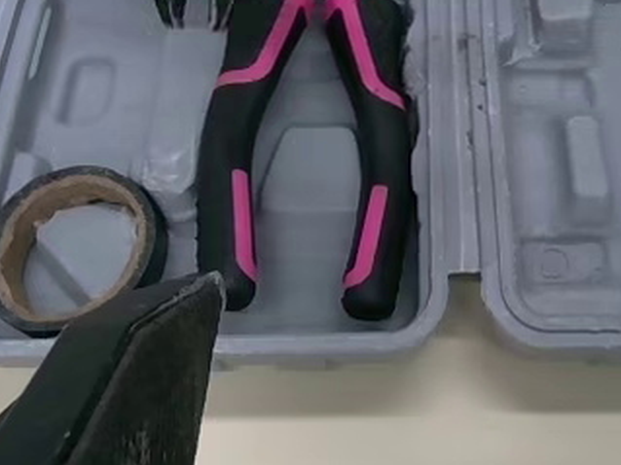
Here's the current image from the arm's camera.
The nearer to the camera, of the spot at pixel <351, 281> and the spot at pixel <74, 380>, is the spot at pixel <74, 380>.
In this photo, of the spot at pixel <477, 8> and the spot at pixel <215, 281>, the one closer to the camera is the spot at pixel <215, 281>.
The estimated depth of the spot at pixel <394, 189> from the camera is 18.9 cm.
Measured from the camera, the spot at pixel <289, 265> is 20.0 cm away.
The distance from the camera to the spot at pixel <544, 248> is 18.7 cm.
Between the spot at pixel <477, 8> and the spot at pixel <215, 281>, the distance is 13.9 cm.
The actual distance between the spot at pixel <289, 265> and the spot at pixel <544, 248> is close to 6.5 cm.
